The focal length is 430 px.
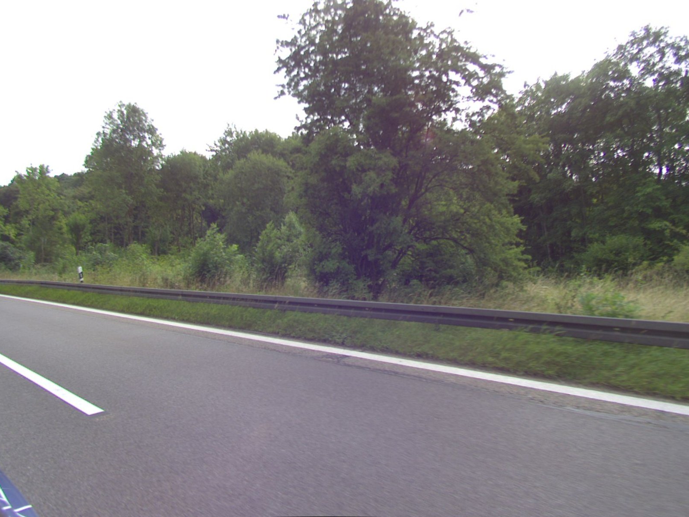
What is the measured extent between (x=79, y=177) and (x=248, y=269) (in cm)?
5175

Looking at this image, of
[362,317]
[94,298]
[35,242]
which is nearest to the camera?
[362,317]

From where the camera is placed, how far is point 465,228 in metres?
12.5

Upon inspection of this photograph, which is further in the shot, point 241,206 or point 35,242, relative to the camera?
point 35,242

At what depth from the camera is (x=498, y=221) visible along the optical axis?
1189 centimetres

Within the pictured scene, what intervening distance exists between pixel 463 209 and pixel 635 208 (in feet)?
81.6

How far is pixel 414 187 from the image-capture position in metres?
13.0

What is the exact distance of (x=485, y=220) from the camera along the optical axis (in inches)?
467

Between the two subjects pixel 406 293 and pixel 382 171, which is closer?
pixel 382 171

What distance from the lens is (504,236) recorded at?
38.6ft

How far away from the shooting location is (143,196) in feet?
197

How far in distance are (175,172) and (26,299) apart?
153 ft

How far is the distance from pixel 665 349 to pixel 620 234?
98.6ft

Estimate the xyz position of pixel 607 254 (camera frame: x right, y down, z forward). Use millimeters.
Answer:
(16765, -232, 28080)

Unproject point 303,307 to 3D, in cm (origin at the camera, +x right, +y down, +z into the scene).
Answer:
(-87, 102, 910)

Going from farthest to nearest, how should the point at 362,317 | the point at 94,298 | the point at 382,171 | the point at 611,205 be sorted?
the point at 611,205 > the point at 94,298 > the point at 382,171 > the point at 362,317

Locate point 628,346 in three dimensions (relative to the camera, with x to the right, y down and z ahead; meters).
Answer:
(3.57, 1.08, 5.55)

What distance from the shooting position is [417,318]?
7413 mm

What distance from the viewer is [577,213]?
3625 centimetres

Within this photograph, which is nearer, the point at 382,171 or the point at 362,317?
the point at 362,317

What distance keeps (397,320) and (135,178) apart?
55.6 metres

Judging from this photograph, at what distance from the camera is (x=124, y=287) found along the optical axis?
622 inches

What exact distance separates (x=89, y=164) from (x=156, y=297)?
54.3 meters
